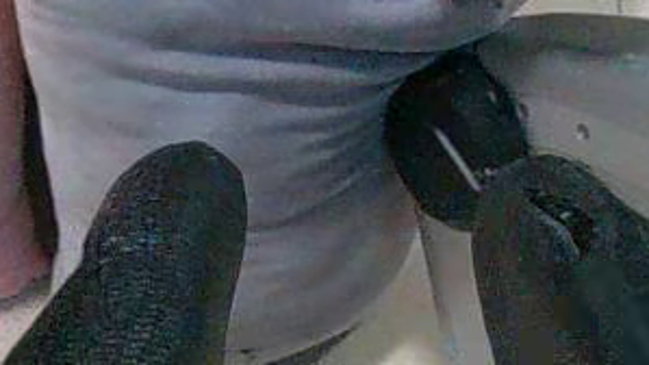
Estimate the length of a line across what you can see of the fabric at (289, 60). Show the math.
Real size ≈ 22.9 cm
Edges: (40, 109), (505, 18)
Apparent size = √((505 − 40)² + (109 − 18)²) = 474 px
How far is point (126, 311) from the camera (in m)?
0.067
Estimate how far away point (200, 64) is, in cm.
37.7
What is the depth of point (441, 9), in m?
0.370
